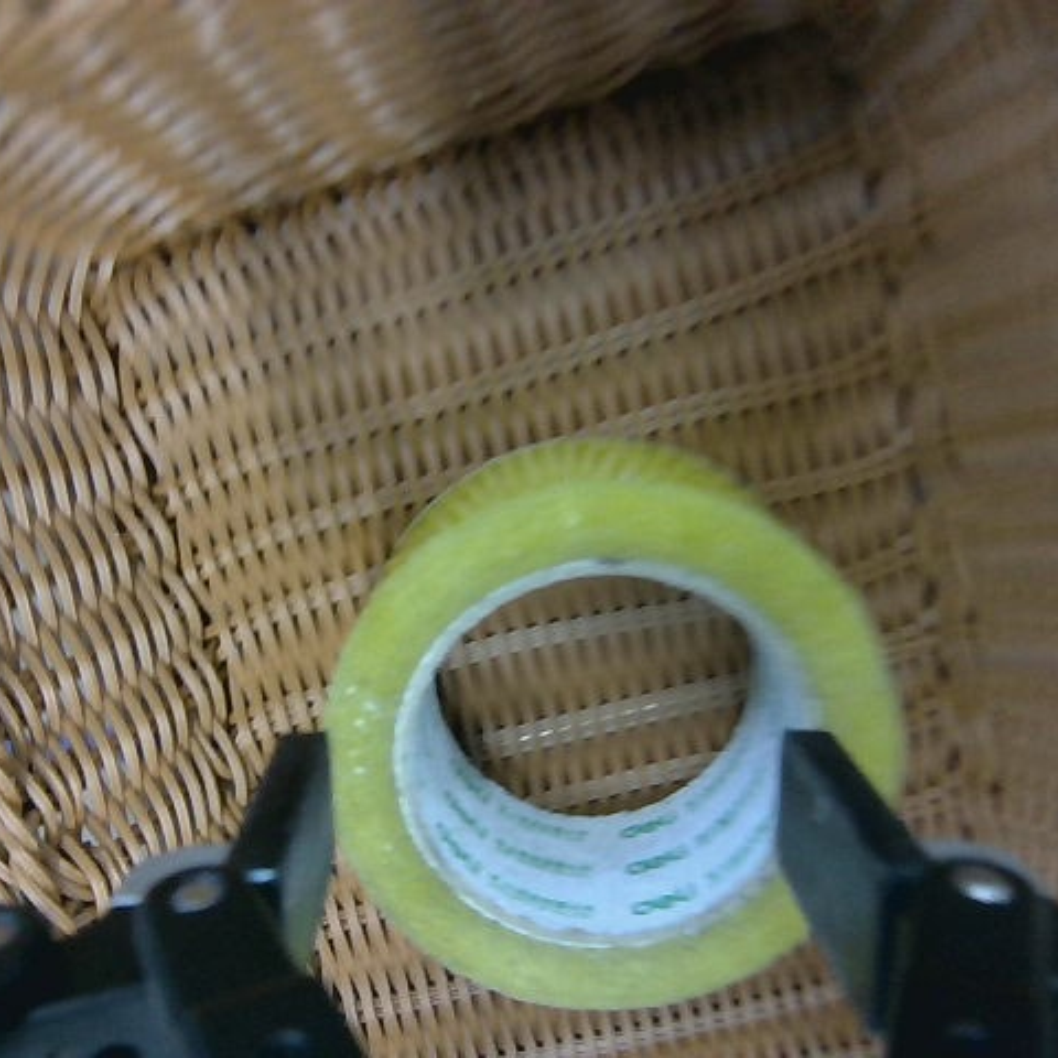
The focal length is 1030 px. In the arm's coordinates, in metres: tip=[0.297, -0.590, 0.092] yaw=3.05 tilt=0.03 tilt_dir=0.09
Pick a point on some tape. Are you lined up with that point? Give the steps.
Tape: at (653, 904)
Going straight down, the gripper lands at: (550, 604)
Gap right in the picture ≈ 0.022 m
Gap up in the picture ≈ -0.052 m
Picture right, in the arm's axes = (cos(yaw), sin(yaw)) = (cos(3.05), sin(3.05)) = (-0.996, 0.091)
Picture up, in the arm's axes = (-sin(yaw), cos(yaw)) = (-0.091, -0.996)
Move = gap right × picture right + gap up × picture up = 0.022 × (-0.996, 0.091) + (-0.052) × (-0.091, -0.996) = (-0.017, 0.054) m
Goal = tip + move = (0.297, -0.590) + (-0.017, 0.054) = (0.280, -0.536) m
Length of the move = √((-0.017)² + 0.054²) = 0.057 m
Lined up (within 0.02 m)? 0.057 ≥ 0.02, so no
